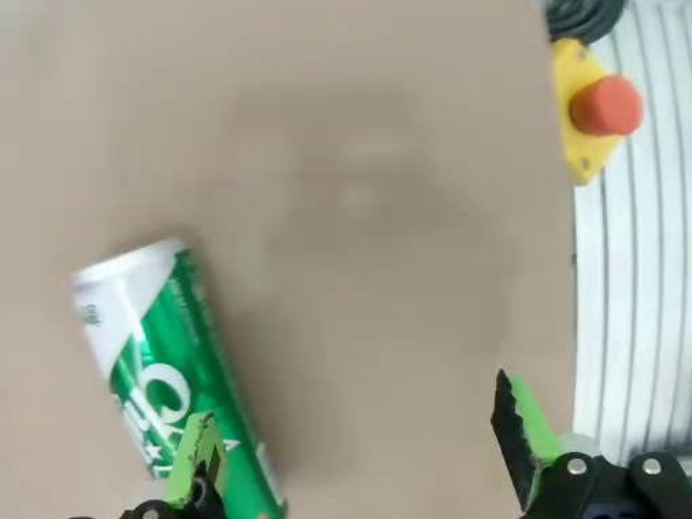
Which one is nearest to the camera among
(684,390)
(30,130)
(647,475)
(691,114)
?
(647,475)

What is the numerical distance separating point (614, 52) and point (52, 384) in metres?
0.456

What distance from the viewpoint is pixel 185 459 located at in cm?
11.5

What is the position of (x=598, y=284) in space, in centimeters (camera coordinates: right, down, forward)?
(20.5, 1.8, 36.9)

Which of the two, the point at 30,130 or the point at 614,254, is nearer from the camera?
the point at 30,130

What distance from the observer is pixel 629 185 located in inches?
14.14

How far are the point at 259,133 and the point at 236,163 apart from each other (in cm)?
1.7

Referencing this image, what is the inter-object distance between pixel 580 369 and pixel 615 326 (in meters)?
0.047

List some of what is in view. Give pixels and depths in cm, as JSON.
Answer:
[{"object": "red stop button", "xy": [604, 104], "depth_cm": 25.3}, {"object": "can", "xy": [169, 378], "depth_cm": 16.9}]

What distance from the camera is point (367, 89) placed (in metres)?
0.211

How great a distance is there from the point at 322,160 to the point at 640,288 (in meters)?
0.310

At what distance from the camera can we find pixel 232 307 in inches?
8.62

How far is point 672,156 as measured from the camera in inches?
14.08

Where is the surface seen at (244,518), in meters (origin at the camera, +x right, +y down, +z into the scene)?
(-0.041, 0.106, 0.183)

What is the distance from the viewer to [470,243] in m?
0.221

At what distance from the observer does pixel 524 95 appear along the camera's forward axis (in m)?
0.214

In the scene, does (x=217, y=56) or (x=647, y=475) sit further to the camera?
(x=217, y=56)

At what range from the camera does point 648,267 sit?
0.369m
